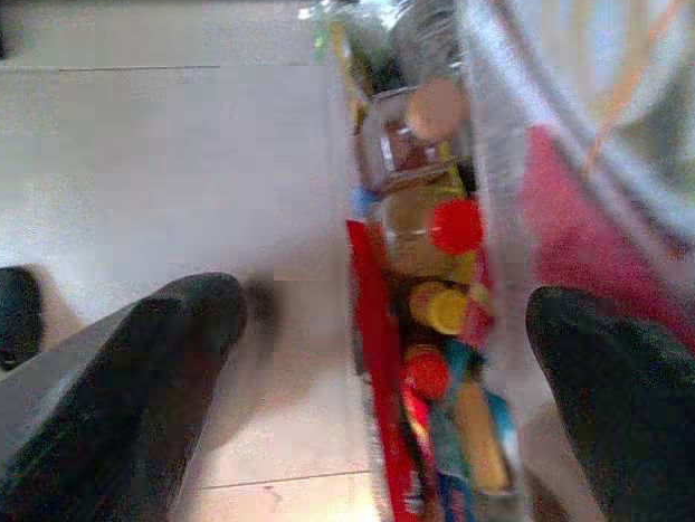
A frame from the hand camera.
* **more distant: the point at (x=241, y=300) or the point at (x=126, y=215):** the point at (x=126, y=215)
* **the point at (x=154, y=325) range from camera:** 69 mm
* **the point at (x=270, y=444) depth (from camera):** 677 mm
